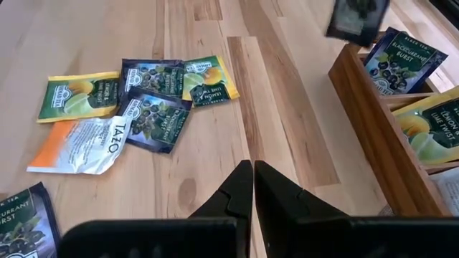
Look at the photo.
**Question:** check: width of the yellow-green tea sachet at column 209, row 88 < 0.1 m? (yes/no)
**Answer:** Yes.

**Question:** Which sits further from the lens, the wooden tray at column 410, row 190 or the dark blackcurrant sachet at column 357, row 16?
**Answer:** dark blackcurrant sachet

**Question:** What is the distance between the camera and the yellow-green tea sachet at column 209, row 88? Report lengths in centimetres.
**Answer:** 27.9

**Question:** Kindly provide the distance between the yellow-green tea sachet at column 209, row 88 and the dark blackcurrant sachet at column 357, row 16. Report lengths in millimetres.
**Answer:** 174

